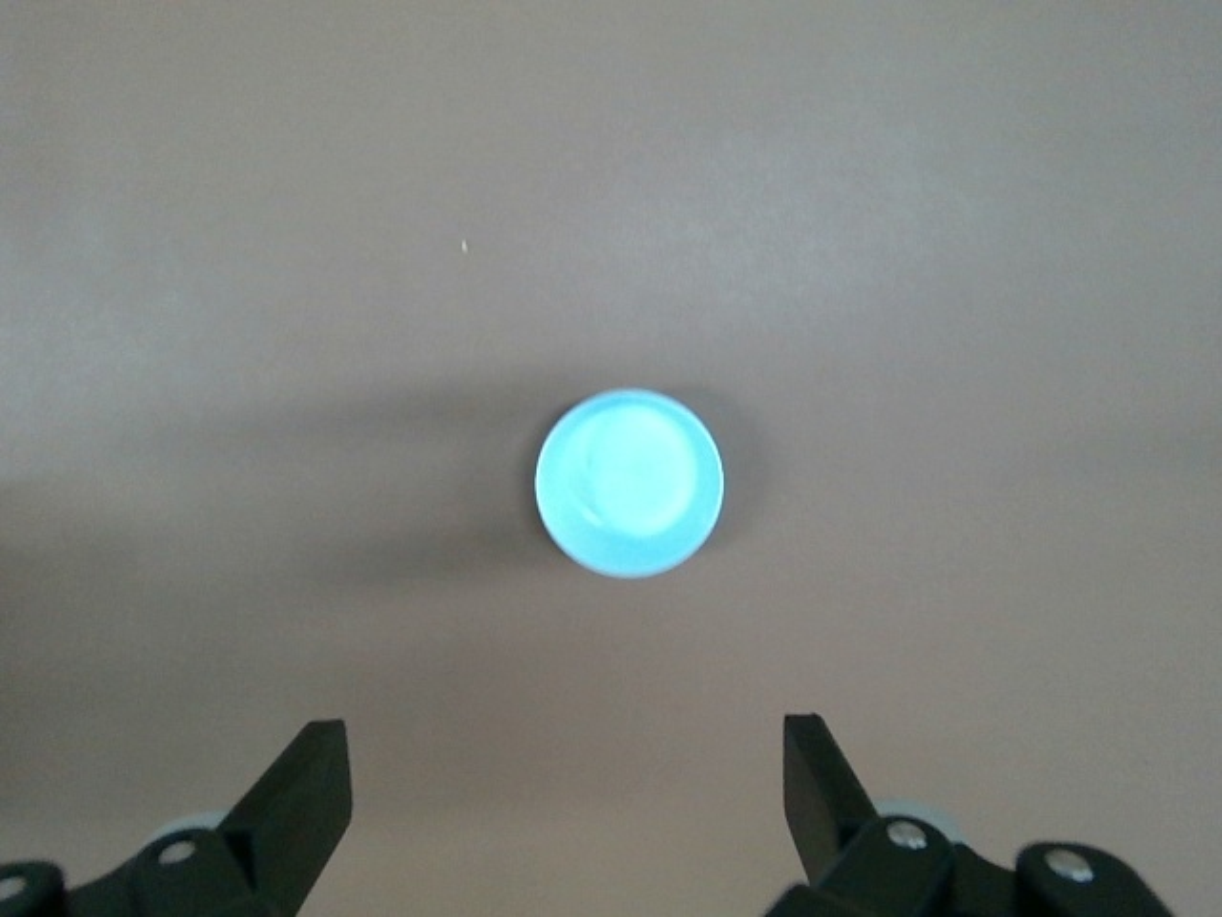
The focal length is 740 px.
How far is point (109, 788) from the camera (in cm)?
56.8
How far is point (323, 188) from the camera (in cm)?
47.8
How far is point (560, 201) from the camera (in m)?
0.475
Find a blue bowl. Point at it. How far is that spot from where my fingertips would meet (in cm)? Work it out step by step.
Where the fingertips would meet: at (567, 730), depth ≈ 16.4 cm
Blue bowl: at (631, 482), depth ≈ 50.5 cm
Ahead = object depth - fingertip depth = 50.5 - 16.4 = 34.1 cm
Right of the fingertips ≈ 2.1 cm
Down from the fingertips ≈ -4.6 cm
Distance = √(ahead² + right² + down²) = √(34.1² + 2.1² + (-4.6)²) = 34.5 cm
